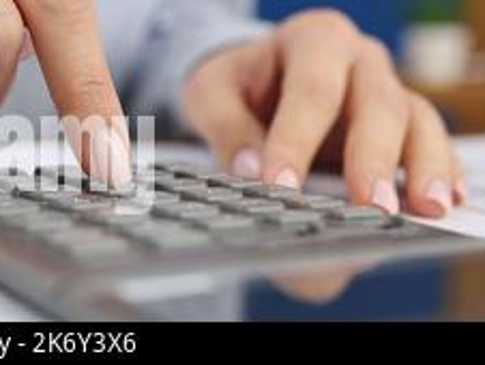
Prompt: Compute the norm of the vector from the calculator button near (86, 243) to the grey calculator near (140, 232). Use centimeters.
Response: 2.0 centimeters

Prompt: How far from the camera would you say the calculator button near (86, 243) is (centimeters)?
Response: 32.6 centimeters

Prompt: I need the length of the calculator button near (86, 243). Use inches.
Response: 0.7 inches

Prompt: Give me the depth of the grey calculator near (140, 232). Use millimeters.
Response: 341 millimeters

